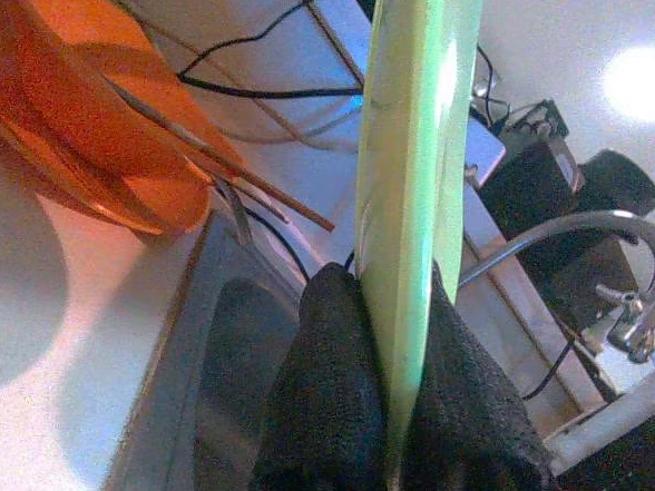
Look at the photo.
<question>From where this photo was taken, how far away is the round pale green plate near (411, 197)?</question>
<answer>6.4 centimeters</answer>
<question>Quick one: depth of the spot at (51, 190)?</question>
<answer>23.9 centimeters</answer>
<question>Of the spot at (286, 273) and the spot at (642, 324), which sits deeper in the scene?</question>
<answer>the spot at (286, 273)</answer>
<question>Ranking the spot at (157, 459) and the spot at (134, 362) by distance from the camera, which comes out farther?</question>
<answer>the spot at (134, 362)</answer>
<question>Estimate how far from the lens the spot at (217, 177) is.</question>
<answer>32.1 centimeters</answer>
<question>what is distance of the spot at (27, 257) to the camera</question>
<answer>19.7 centimeters</answer>
